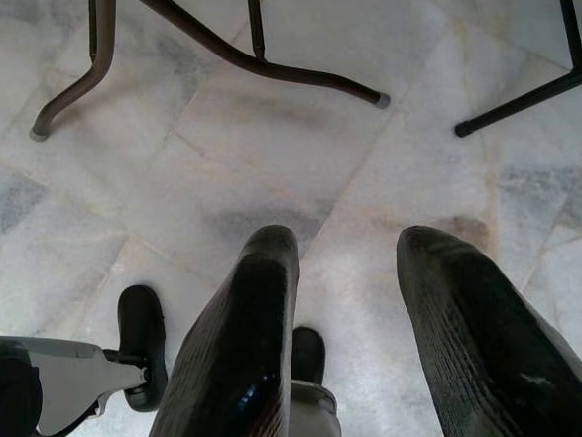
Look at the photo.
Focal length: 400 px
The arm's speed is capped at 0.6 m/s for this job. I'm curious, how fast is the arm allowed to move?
It's allowed to move at up to 0.6 m/s.

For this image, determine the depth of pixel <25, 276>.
68.1 cm

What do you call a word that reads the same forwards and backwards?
A palindrome

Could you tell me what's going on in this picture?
Two black gripper fingers point over a pale marble-like floor, with metal furniture legs at the top and black and grey parts at the lower left.

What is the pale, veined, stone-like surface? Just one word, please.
Floor

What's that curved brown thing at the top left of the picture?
It's a metal leg of a piece of furniture, with a cap on its end.

